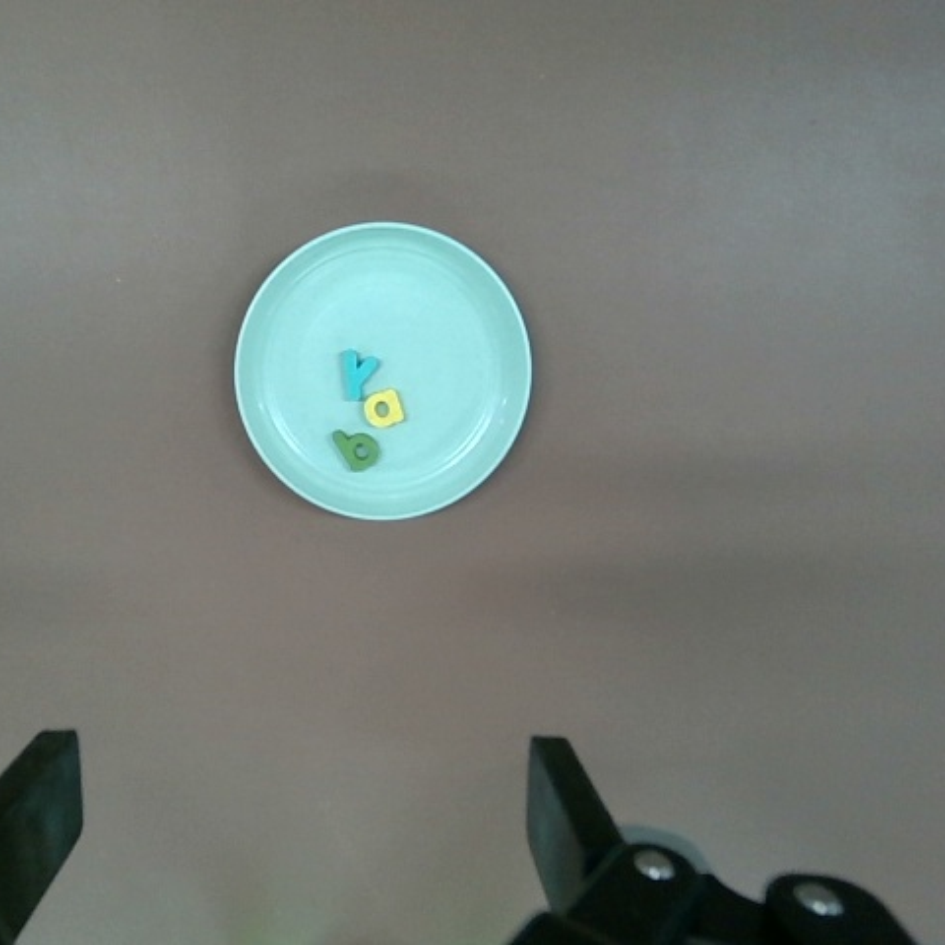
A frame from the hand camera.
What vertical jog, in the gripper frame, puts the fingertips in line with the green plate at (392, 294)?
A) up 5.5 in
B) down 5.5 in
A

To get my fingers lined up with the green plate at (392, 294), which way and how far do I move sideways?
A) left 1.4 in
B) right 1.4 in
B

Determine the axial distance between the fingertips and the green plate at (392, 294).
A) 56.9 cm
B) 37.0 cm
B

